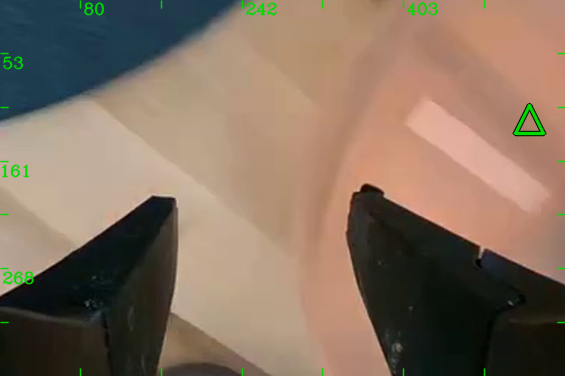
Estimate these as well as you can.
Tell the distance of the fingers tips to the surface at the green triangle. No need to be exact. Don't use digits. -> Thirteen centimetres
